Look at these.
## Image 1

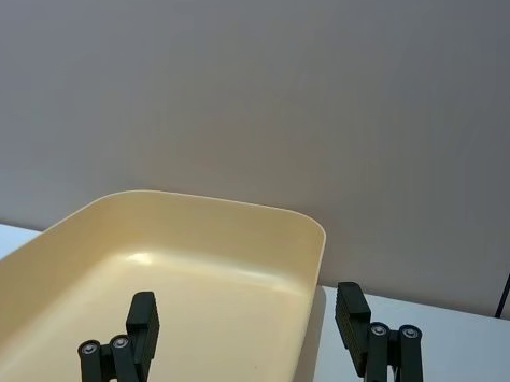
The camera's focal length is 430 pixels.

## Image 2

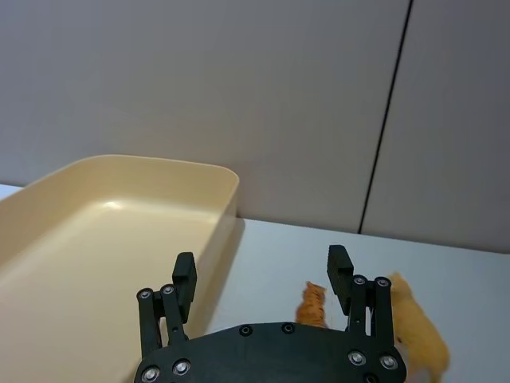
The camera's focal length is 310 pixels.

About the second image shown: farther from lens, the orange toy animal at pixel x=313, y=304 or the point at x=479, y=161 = point at x=479, y=161
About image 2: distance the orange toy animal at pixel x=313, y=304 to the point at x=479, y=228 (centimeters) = 28.4
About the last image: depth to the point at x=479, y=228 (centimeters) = 40.8
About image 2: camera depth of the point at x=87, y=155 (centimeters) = 49.3
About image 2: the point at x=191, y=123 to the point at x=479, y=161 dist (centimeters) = 36.0
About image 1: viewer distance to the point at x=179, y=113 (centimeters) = 42.0
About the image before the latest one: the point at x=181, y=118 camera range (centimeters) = 42.1
